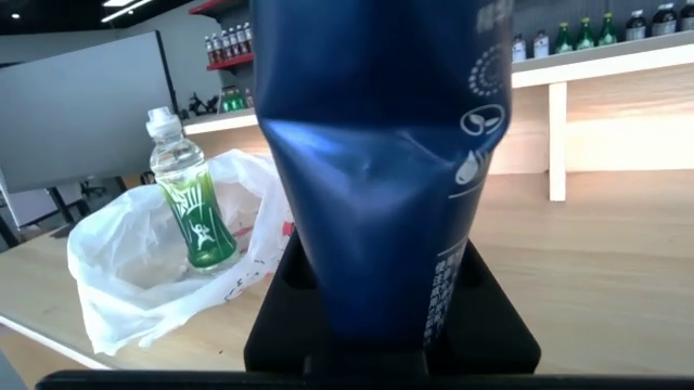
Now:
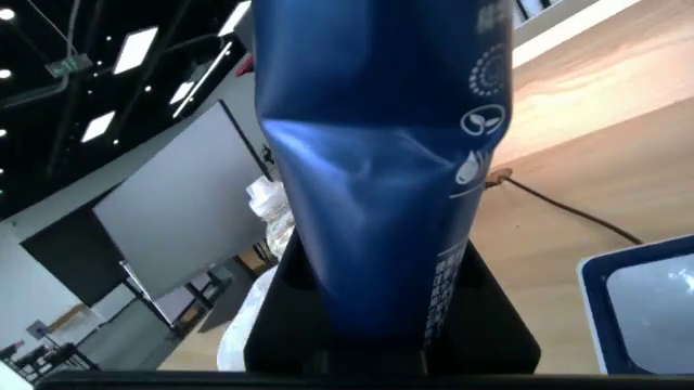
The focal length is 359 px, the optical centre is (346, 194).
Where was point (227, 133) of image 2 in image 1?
[151, 63]
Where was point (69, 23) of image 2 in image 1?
out of view
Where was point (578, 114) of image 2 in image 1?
hidden
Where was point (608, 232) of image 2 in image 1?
hidden
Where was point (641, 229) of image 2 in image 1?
hidden
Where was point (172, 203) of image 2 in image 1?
[71, 104]
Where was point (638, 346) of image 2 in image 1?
hidden
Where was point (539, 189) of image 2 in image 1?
hidden
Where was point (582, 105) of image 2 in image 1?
hidden
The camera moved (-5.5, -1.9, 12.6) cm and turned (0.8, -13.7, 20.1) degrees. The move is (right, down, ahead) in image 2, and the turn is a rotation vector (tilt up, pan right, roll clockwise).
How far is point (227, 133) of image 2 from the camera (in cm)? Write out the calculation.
In image 1: (151, 63)
Lens distortion: small
Without the rotation = (151, 63) rotated by (-0.8, 13.7, -20.1) degrees = (222, 135)
Disparity in x = 222 - 227 = -5 px, too small to triangulate
Estimated depth ≈ 69.5 cm
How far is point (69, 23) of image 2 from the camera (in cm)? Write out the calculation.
In image 1: out of view, so can't triangulate
Estimated depth ≈ 317.0 cm
